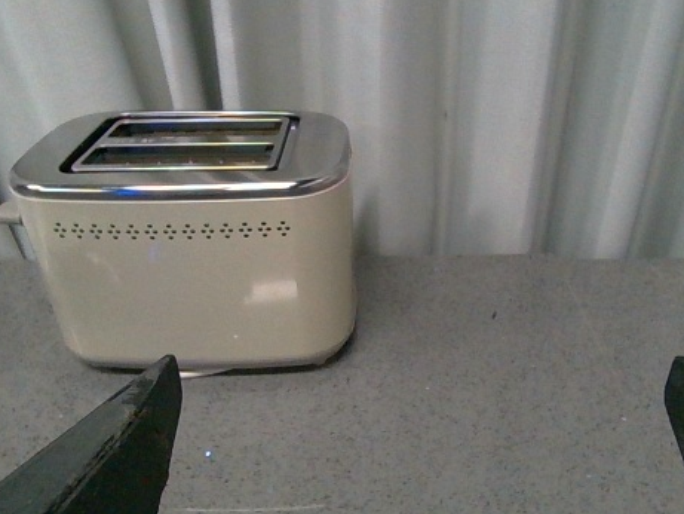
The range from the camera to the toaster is 424mm.
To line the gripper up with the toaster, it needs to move 131mm to the left.
